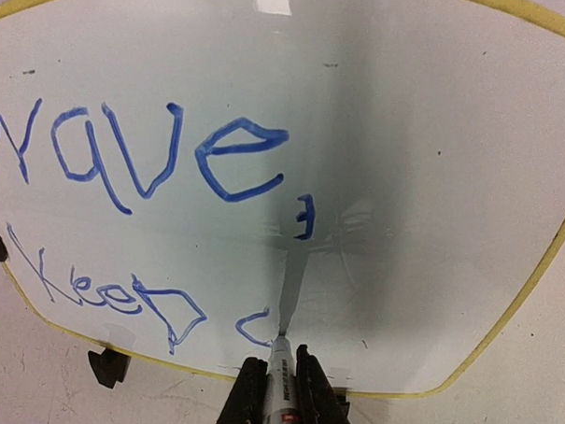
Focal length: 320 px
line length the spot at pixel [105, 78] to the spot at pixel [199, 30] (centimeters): 3.5
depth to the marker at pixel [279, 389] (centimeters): 7.6
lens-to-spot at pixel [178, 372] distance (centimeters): 20.6
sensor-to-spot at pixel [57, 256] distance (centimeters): 13.9
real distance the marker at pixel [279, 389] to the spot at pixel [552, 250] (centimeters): 11.7
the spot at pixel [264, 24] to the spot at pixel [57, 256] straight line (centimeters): 15.0
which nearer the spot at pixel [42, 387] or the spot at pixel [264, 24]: spot at pixel [264, 24]
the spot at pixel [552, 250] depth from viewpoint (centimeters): 9.9
